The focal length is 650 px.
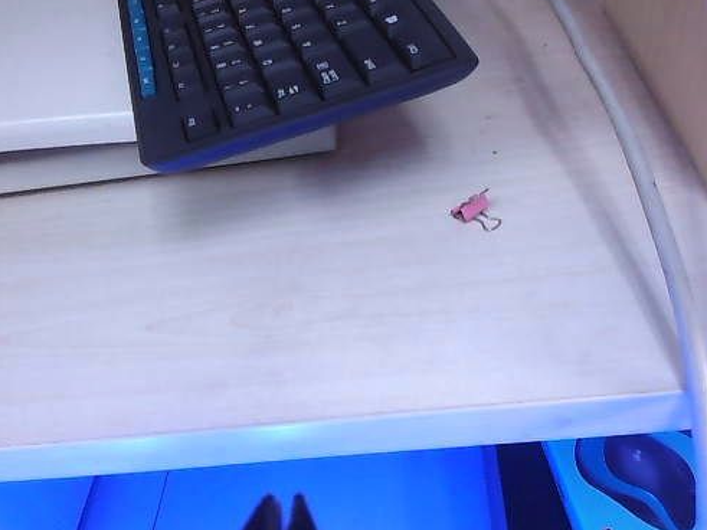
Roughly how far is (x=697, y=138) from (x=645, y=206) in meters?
0.063

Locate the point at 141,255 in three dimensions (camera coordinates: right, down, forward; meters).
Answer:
(-0.104, -0.005, 0.323)

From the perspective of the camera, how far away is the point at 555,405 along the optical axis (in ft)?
0.757

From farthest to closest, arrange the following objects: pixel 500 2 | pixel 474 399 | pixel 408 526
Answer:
1. pixel 408 526
2. pixel 500 2
3. pixel 474 399

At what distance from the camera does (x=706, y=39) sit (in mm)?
277

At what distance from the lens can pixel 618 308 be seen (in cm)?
25.3

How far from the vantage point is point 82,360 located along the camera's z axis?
280 mm

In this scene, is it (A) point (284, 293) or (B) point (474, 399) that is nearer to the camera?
(B) point (474, 399)

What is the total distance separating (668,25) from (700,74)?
0.146 ft

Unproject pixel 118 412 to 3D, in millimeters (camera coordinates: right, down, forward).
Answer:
(-92, 58, 257)

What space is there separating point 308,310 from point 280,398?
0.143 feet

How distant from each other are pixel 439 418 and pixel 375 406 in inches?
0.93

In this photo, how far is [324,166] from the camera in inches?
13.81

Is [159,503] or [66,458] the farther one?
[159,503]

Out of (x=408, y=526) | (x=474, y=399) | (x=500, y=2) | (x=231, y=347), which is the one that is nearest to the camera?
(x=474, y=399)

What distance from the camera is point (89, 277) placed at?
0.317 m

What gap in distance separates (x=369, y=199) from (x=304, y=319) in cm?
7.9

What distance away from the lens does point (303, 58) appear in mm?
280

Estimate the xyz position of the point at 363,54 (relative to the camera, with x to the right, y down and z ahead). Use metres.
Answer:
(0.004, -0.089, 0.273)

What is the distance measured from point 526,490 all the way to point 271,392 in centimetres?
34.4

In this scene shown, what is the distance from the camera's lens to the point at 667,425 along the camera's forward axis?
234mm

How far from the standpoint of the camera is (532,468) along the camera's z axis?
534 mm

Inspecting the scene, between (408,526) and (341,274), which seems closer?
(341,274)
